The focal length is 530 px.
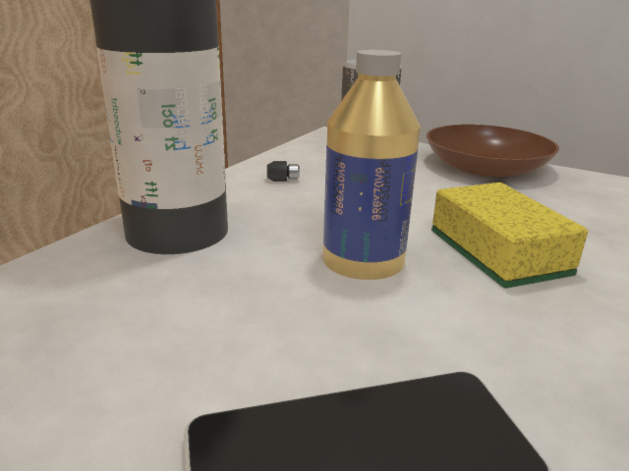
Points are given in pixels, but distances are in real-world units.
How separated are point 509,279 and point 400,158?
122 mm

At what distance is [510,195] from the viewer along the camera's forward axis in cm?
45.0

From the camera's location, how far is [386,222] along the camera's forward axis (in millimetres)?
378

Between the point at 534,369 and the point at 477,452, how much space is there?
88mm

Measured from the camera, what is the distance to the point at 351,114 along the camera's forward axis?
35.5 cm

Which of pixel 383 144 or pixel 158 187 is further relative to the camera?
pixel 158 187

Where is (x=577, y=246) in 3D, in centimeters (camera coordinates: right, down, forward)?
(19.7, 0.8, 39.5)

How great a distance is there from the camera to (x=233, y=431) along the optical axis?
251 millimetres

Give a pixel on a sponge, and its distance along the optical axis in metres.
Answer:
[508,234], 0.381 metres

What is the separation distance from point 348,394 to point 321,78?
2.653 metres

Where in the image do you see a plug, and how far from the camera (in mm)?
[282, 171], 569 mm

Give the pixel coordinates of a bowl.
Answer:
(492,147)

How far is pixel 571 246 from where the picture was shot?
0.393 meters

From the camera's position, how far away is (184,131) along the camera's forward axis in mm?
387

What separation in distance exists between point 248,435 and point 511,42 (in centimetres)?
66.1

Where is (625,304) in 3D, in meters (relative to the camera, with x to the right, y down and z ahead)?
(0.221, 0.049, 0.374)

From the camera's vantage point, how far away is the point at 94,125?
81.4 cm

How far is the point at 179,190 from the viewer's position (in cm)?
40.3

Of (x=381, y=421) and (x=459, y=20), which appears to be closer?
(x=381, y=421)

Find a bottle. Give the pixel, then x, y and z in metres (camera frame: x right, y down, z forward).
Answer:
(370, 173), at (0.038, -0.043, 0.359)

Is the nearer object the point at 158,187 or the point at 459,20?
the point at 158,187
